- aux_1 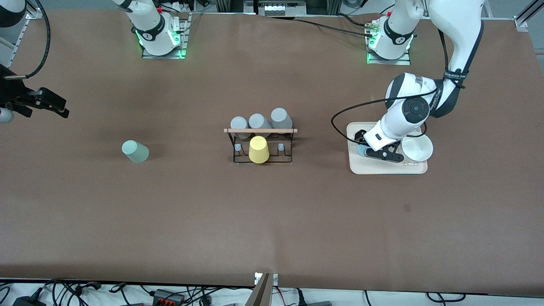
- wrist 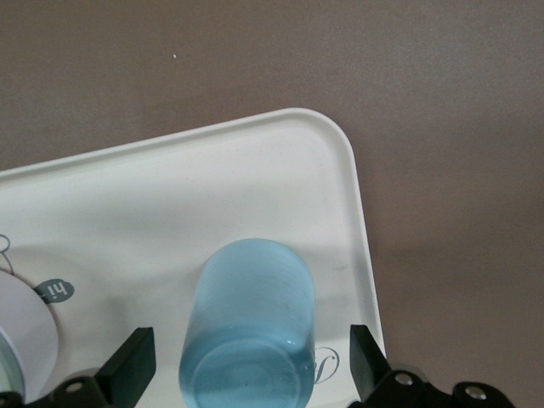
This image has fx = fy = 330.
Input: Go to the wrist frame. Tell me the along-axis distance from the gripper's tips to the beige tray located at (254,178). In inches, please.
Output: about 1.6in
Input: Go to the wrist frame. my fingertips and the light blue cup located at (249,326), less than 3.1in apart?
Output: yes
